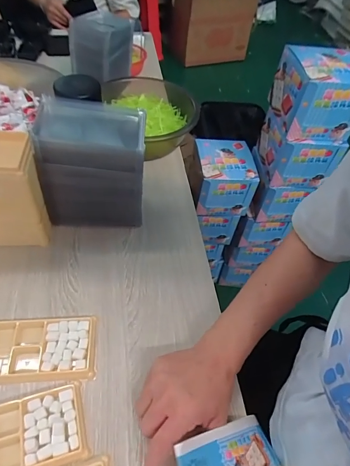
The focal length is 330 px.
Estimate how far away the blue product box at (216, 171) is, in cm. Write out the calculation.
Opposite edges: (221, 140), (221, 214)
Actual size: about 19.9 cm
Size in the image = 214 - 140 = 74 px
Depth = focal length * actual size / size in the image = 330 * 19.9 / 74 = 88.7 cm
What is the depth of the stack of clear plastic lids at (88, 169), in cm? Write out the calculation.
Opposite edges: (88, 101), (88, 225)
Actual size: about 18.4 cm
Size in the image = 225 - 101 = 124 px
Depth = focal length * actual size / size in the image = 330 * 18.4 / 124 = 49.0 cm
